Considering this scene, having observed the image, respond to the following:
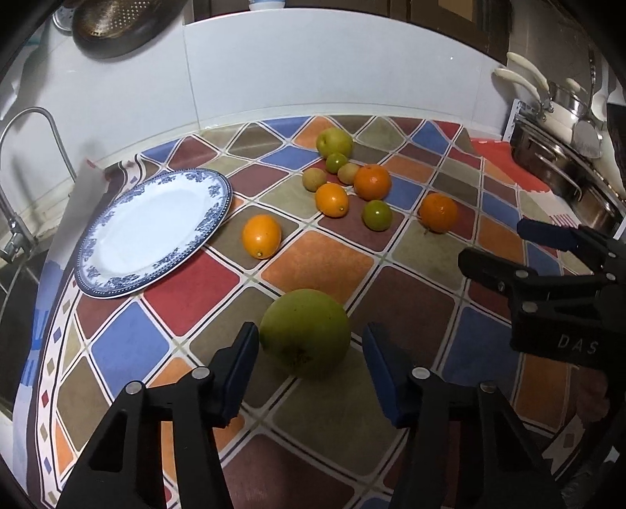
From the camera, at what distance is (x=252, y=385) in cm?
13.3

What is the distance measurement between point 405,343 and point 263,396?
0.324 feet

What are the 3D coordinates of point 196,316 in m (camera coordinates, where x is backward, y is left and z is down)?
(-0.163, 0.085, 0.037)

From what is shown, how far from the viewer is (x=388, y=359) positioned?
84 mm

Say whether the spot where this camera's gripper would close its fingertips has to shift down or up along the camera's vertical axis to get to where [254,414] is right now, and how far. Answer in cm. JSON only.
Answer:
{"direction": "down", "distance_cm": 5.3}

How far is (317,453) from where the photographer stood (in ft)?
0.34

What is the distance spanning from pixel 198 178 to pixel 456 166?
1.318 ft

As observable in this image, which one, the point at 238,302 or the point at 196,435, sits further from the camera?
the point at 238,302

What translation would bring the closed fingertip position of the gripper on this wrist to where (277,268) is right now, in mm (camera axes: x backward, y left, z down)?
(-61, 25, -33)

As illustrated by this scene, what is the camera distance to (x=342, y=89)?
0.34 m

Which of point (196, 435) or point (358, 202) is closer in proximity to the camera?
point (196, 435)

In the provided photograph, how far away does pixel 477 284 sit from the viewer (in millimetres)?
176

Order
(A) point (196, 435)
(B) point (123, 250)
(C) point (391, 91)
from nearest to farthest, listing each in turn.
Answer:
(A) point (196, 435) < (B) point (123, 250) < (C) point (391, 91)

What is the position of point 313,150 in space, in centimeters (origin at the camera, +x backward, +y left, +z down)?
(-34.0, -0.6, -17.8)

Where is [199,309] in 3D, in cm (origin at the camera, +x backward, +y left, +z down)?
(-16.7, 8.3, 3.3)

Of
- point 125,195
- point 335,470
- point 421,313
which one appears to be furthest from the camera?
point 125,195

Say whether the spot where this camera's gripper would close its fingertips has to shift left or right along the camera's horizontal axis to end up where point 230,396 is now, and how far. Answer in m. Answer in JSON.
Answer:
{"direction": "left", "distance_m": 0.027}

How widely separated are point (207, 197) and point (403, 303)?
0.23 meters

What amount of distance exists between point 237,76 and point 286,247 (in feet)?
1.02

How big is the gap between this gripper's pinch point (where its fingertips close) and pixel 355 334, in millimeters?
40

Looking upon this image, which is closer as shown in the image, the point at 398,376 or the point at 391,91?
the point at 398,376

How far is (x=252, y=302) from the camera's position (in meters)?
0.17

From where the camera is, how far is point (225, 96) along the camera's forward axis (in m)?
0.30

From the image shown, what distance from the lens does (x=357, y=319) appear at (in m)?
0.16

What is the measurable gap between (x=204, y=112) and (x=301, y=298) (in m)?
0.38

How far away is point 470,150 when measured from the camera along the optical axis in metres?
0.38

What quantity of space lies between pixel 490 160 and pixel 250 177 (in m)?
0.48
